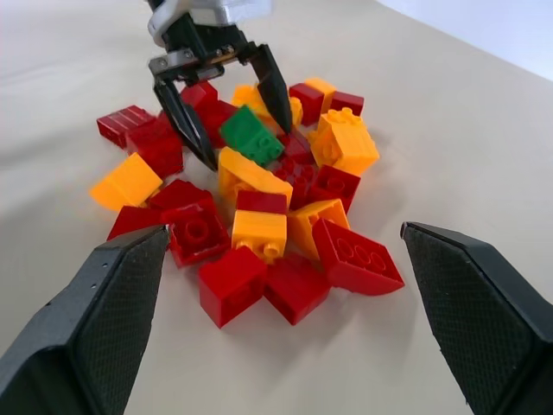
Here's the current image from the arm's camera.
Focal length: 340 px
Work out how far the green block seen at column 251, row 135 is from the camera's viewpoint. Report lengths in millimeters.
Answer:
Around 238 mm.
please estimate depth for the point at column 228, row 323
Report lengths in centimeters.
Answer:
About 18.4 cm from the camera.
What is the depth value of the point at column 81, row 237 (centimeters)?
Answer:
That's 21.1 cm.
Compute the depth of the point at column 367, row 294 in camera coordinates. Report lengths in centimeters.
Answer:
Roughly 20.0 cm from the viewpoint.
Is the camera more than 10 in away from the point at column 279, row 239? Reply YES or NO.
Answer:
NO
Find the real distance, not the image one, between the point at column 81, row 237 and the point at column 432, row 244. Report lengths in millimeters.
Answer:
It's about 202 mm.
